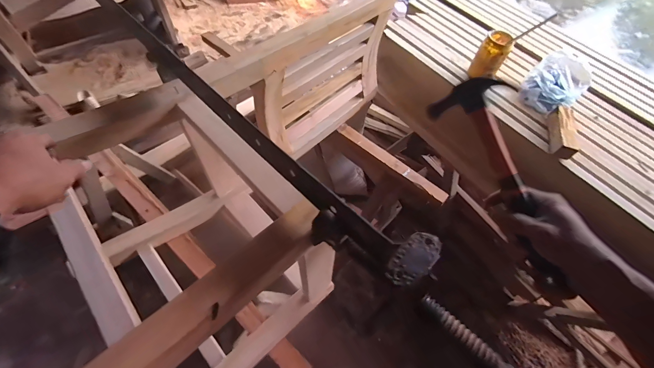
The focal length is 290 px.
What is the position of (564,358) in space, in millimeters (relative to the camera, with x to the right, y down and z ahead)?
(1118, 825, 1381)

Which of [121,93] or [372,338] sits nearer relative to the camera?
[372,338]

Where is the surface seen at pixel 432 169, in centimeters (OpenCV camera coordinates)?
(53.9, -7.1, 148.8)

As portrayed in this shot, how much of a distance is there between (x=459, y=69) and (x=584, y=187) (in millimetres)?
562

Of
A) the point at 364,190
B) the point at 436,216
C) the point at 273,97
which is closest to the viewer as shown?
the point at 273,97

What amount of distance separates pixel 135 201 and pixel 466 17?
1460 mm

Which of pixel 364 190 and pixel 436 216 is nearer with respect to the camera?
pixel 436 216

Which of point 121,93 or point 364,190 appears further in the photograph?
point 121,93

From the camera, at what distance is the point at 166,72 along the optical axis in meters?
0.539

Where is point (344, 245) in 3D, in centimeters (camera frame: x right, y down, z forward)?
(9.1, 31.8, 152.7)

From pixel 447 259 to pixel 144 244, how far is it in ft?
4.480

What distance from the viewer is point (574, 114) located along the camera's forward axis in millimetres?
964

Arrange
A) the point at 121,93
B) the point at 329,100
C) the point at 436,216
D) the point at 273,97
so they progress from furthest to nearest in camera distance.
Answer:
the point at 121,93
the point at 436,216
the point at 329,100
the point at 273,97

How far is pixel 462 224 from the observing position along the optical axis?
1465mm

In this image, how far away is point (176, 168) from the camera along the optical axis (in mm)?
1496

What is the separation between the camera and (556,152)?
868 mm

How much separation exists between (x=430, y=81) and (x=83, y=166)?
3.657ft

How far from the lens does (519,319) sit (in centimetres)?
143.1

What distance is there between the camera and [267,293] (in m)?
0.845

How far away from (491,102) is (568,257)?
77.8 centimetres

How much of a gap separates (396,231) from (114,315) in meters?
1.579

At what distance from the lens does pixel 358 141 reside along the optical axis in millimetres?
1031

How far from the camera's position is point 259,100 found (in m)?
0.709
